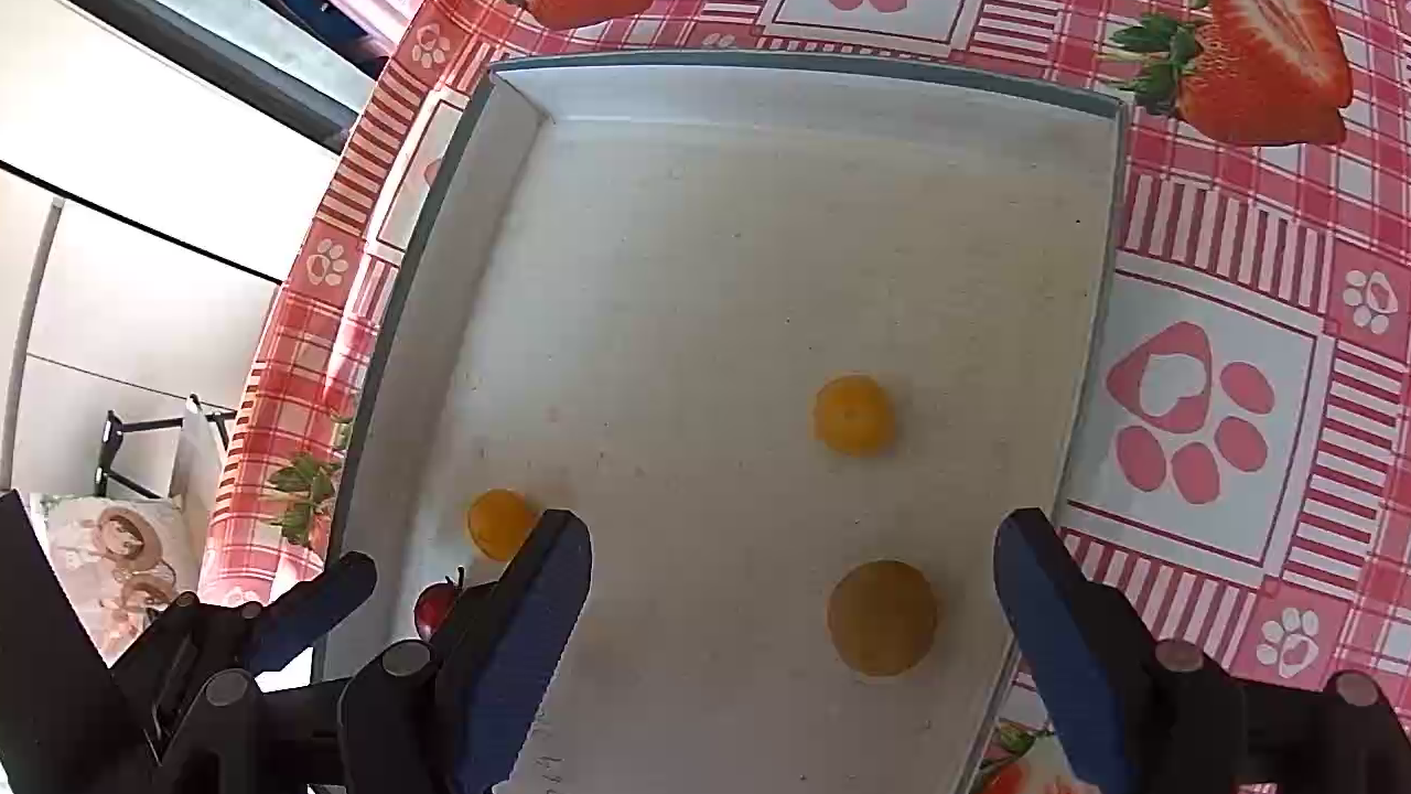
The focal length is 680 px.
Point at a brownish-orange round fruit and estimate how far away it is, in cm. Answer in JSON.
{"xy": [852, 411], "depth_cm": 15.8}
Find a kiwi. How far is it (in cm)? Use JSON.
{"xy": [883, 605], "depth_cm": 15.3}
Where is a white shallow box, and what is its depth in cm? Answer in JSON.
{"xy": [650, 253], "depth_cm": 20.8}
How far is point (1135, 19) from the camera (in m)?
0.18
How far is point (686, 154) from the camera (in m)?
0.21
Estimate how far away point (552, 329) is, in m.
0.21
